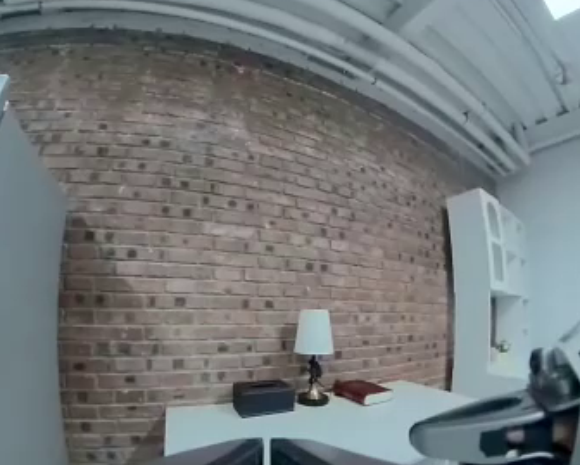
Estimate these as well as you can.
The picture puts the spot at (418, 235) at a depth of 1.64 meters.
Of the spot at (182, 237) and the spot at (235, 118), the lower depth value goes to the spot at (182, 237).
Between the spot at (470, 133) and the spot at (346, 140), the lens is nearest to the spot at (346, 140).
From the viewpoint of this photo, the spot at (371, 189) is 1.53 meters away.
